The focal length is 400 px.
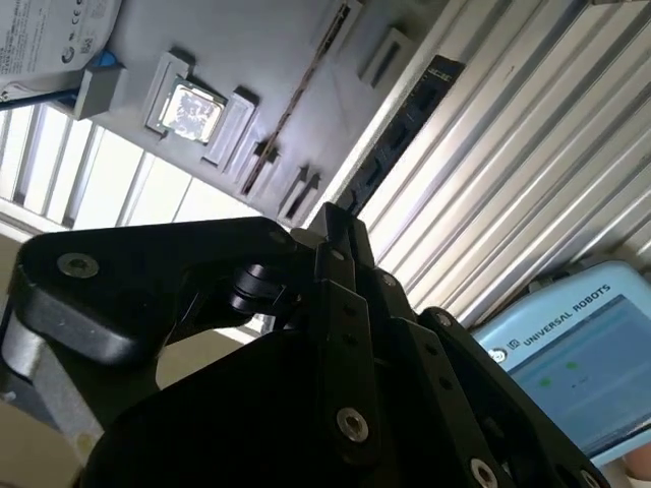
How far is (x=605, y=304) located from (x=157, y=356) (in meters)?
0.356

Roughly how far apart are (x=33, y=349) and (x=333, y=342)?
0.052m

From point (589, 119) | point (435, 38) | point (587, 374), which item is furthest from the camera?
point (587, 374)

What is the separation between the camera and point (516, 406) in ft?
0.289

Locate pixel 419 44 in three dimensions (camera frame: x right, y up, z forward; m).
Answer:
(0.061, 0.128, 0.256)

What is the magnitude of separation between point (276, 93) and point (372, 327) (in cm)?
21.0

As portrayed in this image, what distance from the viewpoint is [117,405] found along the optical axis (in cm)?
6.3

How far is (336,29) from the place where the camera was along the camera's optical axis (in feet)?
0.802

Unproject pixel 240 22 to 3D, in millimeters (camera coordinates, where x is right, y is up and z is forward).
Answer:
(-53, 138, 250)

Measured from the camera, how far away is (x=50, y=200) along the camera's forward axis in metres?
0.321

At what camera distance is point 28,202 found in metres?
0.322

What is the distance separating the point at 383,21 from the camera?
247mm

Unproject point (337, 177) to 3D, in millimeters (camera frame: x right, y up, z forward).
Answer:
(9, 49, 299)

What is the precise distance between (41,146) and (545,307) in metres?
0.411

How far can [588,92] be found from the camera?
0.272 meters

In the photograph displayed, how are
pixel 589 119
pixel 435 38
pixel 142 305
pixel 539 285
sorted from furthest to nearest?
pixel 539 285
pixel 589 119
pixel 435 38
pixel 142 305

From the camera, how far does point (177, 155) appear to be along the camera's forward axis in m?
0.291

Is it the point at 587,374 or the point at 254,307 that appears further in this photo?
the point at 587,374

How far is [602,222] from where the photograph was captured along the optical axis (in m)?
0.319

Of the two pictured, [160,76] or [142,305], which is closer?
[142,305]

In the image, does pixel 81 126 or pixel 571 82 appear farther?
pixel 81 126

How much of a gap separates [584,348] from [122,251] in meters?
0.384

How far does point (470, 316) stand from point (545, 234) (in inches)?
3.82
